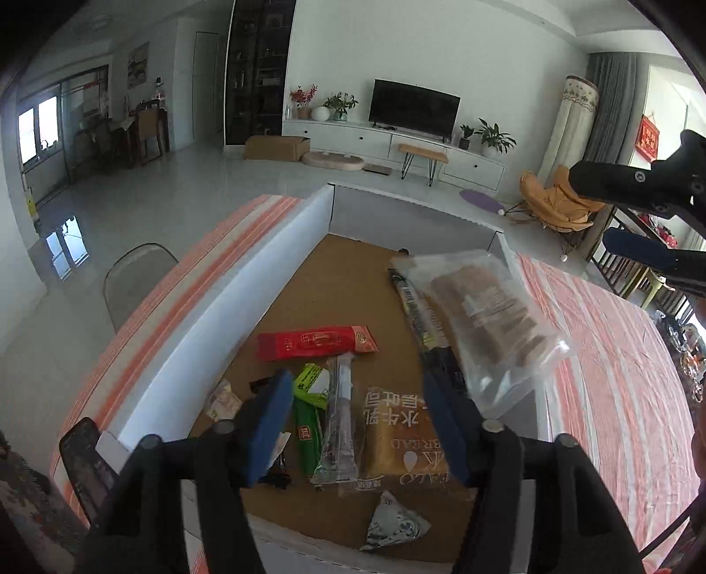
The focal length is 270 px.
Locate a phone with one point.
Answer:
[84,464]

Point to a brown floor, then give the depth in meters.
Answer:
[324,294], 0.362 meters

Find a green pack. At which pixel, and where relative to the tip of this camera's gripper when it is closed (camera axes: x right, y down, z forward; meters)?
(309, 389), offset (-0.044, 0.047, 0.116)

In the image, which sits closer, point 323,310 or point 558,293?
point 323,310

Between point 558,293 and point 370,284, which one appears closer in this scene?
point 370,284

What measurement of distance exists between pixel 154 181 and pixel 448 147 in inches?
119.60

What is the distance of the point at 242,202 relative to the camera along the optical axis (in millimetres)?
1768

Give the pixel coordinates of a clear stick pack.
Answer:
(340, 420)

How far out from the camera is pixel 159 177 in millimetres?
2113

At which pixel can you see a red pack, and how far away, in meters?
(316, 342), 0.280 meters

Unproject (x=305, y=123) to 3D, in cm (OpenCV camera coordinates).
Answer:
(-54.3, -189.1, 238.2)

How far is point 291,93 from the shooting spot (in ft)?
7.278

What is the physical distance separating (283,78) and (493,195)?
258.2cm

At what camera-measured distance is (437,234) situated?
43.2cm

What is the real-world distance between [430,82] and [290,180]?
1.739 m

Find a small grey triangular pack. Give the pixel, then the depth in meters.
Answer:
(393, 526), 0.167 meters

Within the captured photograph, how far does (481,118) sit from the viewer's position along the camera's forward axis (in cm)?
207.2

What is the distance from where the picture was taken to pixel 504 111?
1.952 meters

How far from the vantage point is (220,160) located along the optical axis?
2.425 m

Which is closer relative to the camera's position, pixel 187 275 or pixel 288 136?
pixel 187 275

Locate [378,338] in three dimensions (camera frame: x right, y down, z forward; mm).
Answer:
(26, 42, 321)

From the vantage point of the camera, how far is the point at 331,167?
2336 millimetres

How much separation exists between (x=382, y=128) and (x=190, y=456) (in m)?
2.998
